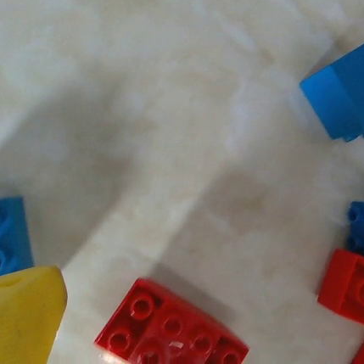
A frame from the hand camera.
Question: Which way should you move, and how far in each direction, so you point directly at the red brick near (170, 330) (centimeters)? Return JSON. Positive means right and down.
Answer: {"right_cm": -2.5, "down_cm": 5.8}

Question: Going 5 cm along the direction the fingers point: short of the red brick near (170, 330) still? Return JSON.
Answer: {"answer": false}

